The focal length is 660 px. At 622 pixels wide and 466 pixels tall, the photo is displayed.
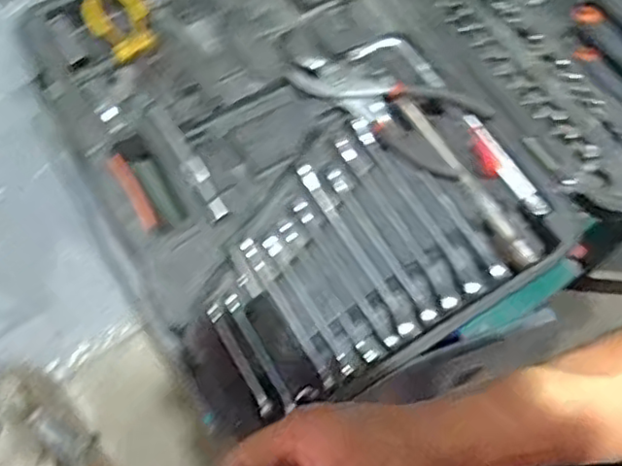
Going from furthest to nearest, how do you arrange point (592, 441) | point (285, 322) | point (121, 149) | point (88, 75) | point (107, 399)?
point (107, 399) > point (88, 75) > point (121, 149) > point (285, 322) > point (592, 441)

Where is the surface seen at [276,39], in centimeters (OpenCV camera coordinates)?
(-3.5, -20.3, 68.5)

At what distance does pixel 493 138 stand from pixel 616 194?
0.123m

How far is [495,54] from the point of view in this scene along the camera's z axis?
65.5cm

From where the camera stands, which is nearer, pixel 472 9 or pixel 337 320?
pixel 337 320

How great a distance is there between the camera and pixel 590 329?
4.971ft

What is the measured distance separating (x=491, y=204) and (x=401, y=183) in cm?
8.4

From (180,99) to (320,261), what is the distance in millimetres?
217

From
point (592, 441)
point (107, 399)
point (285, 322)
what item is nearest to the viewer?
point (592, 441)

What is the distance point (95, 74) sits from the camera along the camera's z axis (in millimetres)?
676

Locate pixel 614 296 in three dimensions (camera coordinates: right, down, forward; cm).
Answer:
(67.9, 14.1, 143.8)

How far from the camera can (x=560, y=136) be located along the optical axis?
603 mm

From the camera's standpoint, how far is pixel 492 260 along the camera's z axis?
0.583 m

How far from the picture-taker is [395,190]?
0.607 metres

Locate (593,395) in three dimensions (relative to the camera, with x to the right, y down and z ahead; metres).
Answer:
(0.152, 0.087, 0.350)

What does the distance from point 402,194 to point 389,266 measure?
73 millimetres

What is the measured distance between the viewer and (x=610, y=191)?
0.586 meters

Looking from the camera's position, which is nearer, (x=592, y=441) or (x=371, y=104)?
(x=592, y=441)

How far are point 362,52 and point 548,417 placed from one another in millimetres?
430

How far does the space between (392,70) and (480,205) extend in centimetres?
17.0

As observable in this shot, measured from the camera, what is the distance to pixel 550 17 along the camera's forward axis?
0.667 metres

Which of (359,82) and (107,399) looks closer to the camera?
(359,82)

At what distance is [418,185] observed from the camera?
606 millimetres
